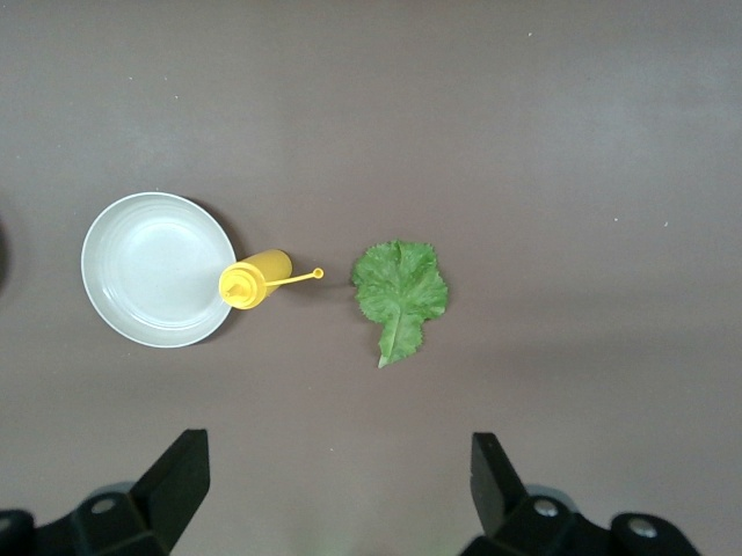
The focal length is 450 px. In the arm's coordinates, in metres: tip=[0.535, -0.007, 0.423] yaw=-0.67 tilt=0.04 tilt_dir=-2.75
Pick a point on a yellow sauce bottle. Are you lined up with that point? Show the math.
Yellow sauce bottle: at (255, 282)
Spot straight below the gripper: (368, 277)
Offset right in the image ~ -0.105 m
Offset up in the image ~ 0.019 m
Image right, in the arm's axes = (cos(yaw), sin(yaw)) = (cos(-0.67), sin(-0.67)) = (0.784, -0.621)
Image up, in the arm's axes = (-sin(yaw), cos(yaw)) = (0.621, 0.784)
Move = offset right * image right + offset up * image up = -0.105 * (0.784, -0.621) + 0.019 * (0.621, 0.784) = (-0.071, 0.080) m
Goal = tip + move = (0.535, -0.007) + (-0.071, 0.080) = (0.464, 0.073) m
Distance to move = sqrt((-0.071)**2 + 0.080**2) = 0.107 m
Lined up (within 0.02 m)? 0.107 >= 0.02, so no
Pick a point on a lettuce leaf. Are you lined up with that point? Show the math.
Lettuce leaf: at (400, 290)
Spot straight below the gripper: (368, 277)
Offset right in the image ~ 0.041 m
Offset up in the image ~ -0.016 m
Image right, in the arm's axes = (cos(yaw), sin(yaw)) = (cos(-0.67), sin(-0.67)) = (0.784, -0.621)
Image up, in the arm's axes = (-sin(yaw), cos(yaw)) = (0.621, 0.784)
Move = offset right * image right + offset up * image up = 0.041 * (0.784, -0.621) + (-0.016) * (0.621, 0.784) = (0.022, -0.038) m
Goal = tip + move = (0.535, -0.007) + (0.022, -0.038) = (0.557, -0.045) m
Distance to move = sqrt(0.022**2 + (-0.038)**2) = 0.044 m
Lined up (within 0.02 m)? 0.044 >= 0.02, so no
